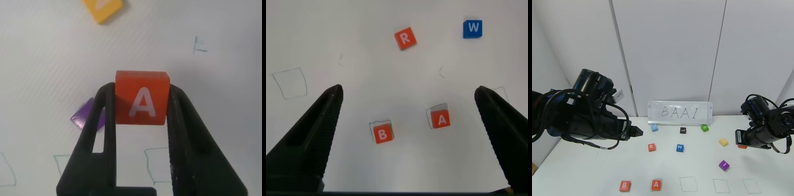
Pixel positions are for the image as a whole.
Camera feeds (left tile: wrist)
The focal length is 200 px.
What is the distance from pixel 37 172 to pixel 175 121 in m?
0.22

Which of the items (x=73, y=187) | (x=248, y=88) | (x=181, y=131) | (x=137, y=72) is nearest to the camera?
(x=73, y=187)

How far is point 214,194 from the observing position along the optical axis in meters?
0.06

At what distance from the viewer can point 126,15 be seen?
194mm

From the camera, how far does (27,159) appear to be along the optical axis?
9.54 inches

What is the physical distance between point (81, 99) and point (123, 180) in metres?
0.11

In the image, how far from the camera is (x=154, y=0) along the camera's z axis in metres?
0.19

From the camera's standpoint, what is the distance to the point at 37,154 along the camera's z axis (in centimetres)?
24.0

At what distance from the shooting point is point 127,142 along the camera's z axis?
9.10 inches

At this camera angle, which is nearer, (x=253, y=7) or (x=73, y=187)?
(x=73, y=187)

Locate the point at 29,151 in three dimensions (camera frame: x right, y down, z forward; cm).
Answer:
(-12.5, 6.6, 23.9)

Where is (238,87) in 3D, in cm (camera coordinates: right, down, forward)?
(11.2, -1.0, 21.0)

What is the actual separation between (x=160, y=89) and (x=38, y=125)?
175 millimetres

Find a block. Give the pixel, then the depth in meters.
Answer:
(142, 105), 0.116 meters

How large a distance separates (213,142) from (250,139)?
0.17 meters

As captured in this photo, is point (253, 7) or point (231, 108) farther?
point (231, 108)

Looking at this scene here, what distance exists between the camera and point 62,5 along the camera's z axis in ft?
0.63

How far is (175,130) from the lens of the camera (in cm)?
9.6
